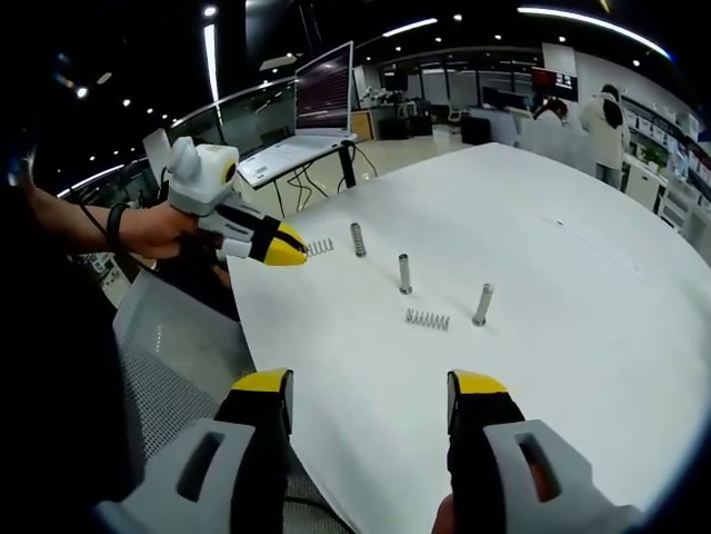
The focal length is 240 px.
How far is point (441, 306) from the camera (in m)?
0.282
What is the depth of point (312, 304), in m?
0.323
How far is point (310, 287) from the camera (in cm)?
35.0
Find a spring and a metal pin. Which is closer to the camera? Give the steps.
Spring: at (428, 319), depth ~ 27.1 cm
Metal pin: at (480, 317), depth ~ 24.4 cm
Depths: 24.4 < 27.1
Closer: metal pin
